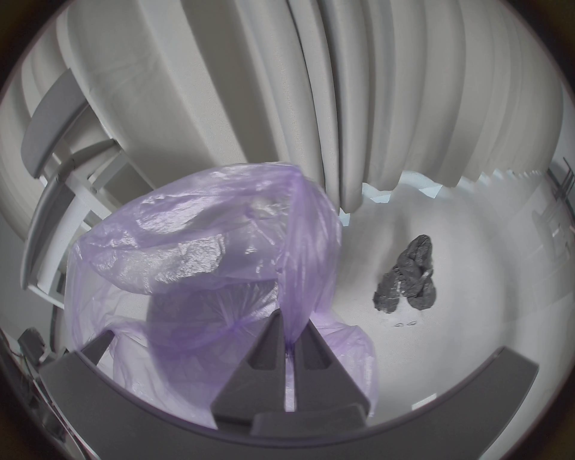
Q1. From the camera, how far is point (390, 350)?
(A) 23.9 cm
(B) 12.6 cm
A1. (A) 23.9 cm

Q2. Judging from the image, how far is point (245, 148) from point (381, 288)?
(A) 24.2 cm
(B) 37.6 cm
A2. (B) 37.6 cm

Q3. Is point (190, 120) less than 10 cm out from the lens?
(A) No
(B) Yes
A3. (A) No

